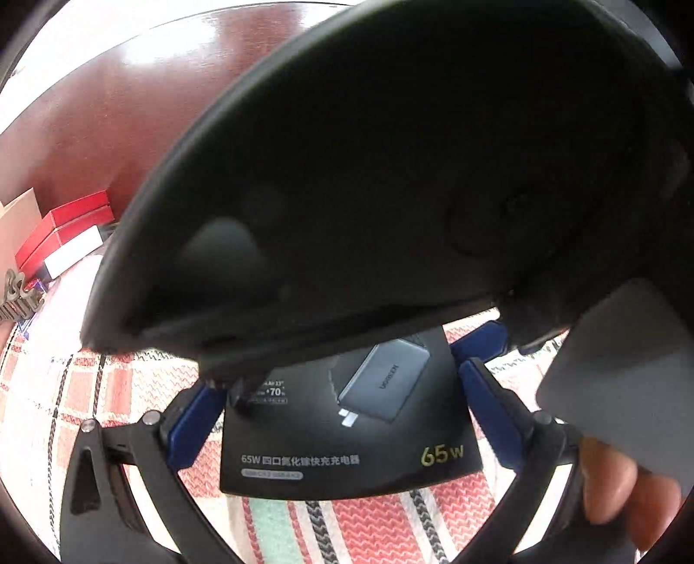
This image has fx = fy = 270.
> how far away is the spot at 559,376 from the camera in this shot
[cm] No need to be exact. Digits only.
5
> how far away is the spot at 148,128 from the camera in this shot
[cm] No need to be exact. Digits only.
19
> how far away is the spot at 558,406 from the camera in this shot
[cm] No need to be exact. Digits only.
5
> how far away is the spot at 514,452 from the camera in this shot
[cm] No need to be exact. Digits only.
6
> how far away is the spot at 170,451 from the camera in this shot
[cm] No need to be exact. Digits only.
5
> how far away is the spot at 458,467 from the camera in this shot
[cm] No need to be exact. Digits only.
8
